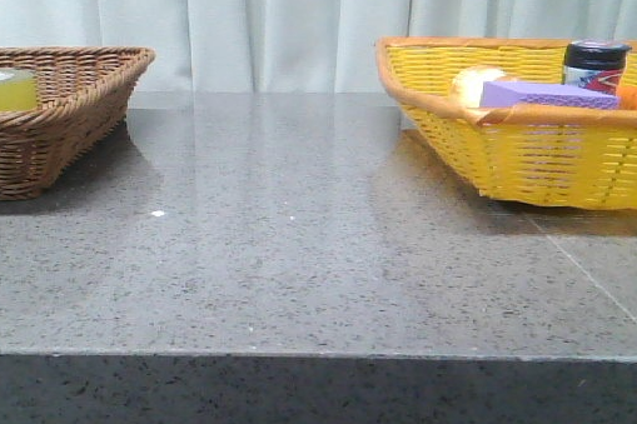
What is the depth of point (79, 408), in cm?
26.2
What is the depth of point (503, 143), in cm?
33.9
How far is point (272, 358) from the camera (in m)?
0.25
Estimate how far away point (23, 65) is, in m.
0.67
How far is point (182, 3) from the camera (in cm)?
80.2
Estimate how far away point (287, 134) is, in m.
0.86
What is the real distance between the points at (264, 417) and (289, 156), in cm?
64.3
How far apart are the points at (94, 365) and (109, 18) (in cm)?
67.2
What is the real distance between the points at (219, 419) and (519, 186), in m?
0.23
